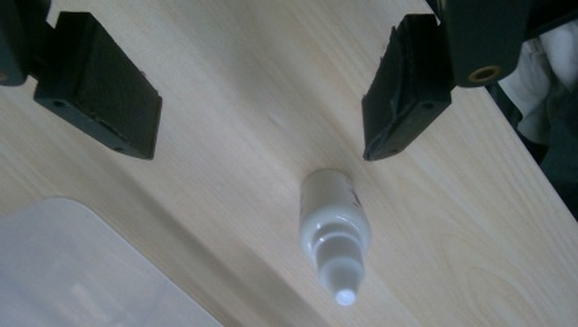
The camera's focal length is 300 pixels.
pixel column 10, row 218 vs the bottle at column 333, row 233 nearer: bottle at column 333, row 233
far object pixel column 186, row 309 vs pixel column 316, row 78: pixel column 186, row 309
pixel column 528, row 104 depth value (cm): 23.4
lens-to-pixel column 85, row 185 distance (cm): 17.8
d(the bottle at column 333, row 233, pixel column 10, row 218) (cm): 20.7
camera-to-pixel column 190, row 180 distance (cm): 17.4
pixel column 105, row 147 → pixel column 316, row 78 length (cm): 12.7
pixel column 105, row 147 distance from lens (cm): 17.1
